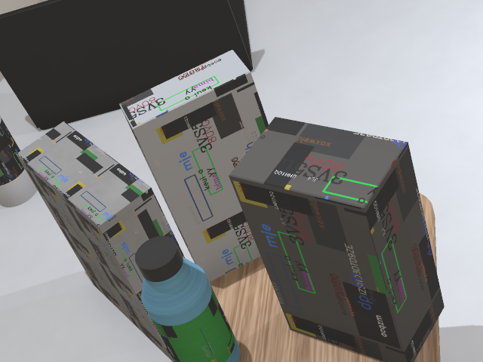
From the viewpoint of this shot, is the laptop at pixel (110, 50) under 100 in away? Yes
The bottle at pixel (183, 305): less than 10 in from camera? No
I'm trying to tell which is farther from the camera, the spot at pixel (111, 48) or the box at pixel (99, 216). spot at pixel (111, 48)
Please report the distance between the lens and the spot at pixel (469, 216). I need it in inches. 39.7
What's the camera's distance to the spot at pixel (271, 176) in inches? 23.2
